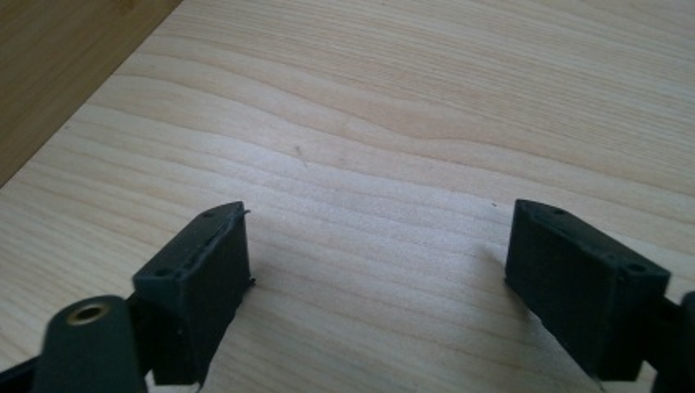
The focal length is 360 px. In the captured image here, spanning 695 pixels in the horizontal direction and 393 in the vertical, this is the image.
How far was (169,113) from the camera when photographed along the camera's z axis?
0.133m

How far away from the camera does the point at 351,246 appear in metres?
0.107

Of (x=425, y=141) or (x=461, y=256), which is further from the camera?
(x=425, y=141)

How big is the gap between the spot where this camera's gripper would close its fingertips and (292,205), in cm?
2.6

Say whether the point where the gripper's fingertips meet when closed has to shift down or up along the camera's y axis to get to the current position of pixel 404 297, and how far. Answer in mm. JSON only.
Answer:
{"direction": "down", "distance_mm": 21}

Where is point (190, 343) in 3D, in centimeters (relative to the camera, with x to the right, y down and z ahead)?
(-2.7, 2.5, 6.0)

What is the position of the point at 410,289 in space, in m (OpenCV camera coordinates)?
(0.018, 0.026, 0.100)

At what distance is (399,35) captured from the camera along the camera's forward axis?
0.156 m

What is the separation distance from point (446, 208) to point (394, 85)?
0.185 feet

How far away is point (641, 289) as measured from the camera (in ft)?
0.194

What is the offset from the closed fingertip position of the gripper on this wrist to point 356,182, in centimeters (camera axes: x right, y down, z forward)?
(-0.6, -1.1, 0.6)

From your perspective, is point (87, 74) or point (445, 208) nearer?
point (445, 208)

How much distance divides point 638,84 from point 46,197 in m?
0.219

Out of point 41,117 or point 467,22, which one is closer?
point 41,117

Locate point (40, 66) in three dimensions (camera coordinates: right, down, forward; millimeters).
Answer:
(-102, -43, 118)

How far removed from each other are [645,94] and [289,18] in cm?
15.0

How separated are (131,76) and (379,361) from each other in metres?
0.142

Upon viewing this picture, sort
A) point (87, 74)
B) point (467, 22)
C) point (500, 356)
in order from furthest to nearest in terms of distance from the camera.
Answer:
point (467, 22), point (87, 74), point (500, 356)

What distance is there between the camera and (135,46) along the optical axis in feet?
0.495

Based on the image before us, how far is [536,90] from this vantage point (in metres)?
0.139

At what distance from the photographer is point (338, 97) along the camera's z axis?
0.450ft

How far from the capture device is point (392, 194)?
0.379ft

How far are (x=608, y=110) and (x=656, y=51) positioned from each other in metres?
0.046

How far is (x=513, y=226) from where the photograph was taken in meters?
0.085

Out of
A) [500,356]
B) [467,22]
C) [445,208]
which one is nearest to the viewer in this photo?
[500,356]

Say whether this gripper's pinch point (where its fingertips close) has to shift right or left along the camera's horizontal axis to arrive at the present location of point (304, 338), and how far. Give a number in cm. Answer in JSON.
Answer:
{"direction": "left", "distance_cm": 2.0}

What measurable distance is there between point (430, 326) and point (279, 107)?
0.304 feet
